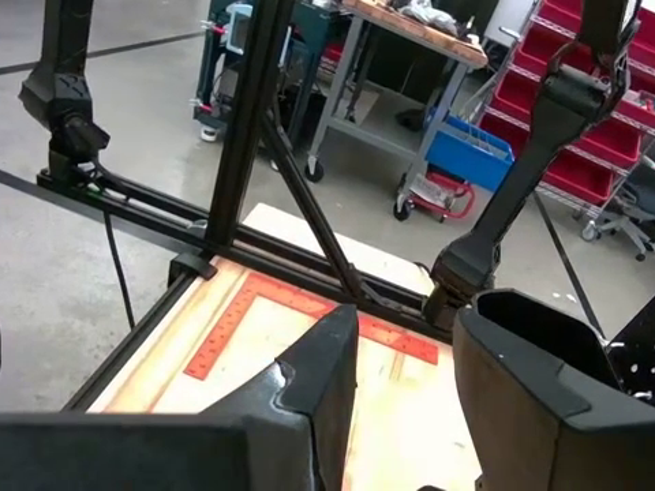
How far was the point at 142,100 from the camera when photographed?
8.884 feet

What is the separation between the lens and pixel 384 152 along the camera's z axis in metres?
3.243

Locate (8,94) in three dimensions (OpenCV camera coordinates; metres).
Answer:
(-1.594, -0.758, 2.334)

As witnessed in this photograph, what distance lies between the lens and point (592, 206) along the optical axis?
3.168 m

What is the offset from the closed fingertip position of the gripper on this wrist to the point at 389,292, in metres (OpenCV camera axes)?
(0.082, 0.057, 0.597)

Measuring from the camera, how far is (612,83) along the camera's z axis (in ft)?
1.521

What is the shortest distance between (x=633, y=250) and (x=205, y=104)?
340.8cm

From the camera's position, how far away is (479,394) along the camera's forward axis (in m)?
0.083

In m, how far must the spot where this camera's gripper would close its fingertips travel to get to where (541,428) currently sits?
0.049

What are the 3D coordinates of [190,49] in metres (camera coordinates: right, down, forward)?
(-1.120, -1.612, 3.713)

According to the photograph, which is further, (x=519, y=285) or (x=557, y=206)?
(x=557, y=206)

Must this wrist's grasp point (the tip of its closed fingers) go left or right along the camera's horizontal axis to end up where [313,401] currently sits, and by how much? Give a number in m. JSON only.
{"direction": "left", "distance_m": 0.022}

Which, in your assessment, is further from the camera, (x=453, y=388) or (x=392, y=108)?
(x=392, y=108)

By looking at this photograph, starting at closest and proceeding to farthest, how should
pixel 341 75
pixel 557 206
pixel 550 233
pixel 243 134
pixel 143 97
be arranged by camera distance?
pixel 243 134, pixel 341 75, pixel 143 97, pixel 550 233, pixel 557 206

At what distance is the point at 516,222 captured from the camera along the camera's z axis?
122.54 inches

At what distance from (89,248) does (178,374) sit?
1.340 metres

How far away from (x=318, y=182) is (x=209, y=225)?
6.384 ft

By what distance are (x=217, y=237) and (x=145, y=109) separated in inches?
89.87

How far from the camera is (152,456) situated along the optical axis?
1.41 inches

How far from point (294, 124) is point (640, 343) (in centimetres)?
230.9

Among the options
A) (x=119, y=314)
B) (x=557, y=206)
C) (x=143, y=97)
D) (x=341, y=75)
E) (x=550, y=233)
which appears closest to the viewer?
(x=119, y=314)

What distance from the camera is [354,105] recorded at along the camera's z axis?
8.820ft

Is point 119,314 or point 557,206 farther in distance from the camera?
point 557,206

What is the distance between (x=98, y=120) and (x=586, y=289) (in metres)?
2.955

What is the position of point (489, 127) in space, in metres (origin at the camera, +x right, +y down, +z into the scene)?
(1.205, -0.879, 3.183)

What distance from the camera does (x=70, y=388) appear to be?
1.213 m

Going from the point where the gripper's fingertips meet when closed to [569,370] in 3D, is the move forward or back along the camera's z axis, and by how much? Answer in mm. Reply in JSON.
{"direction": "back", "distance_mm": 38}
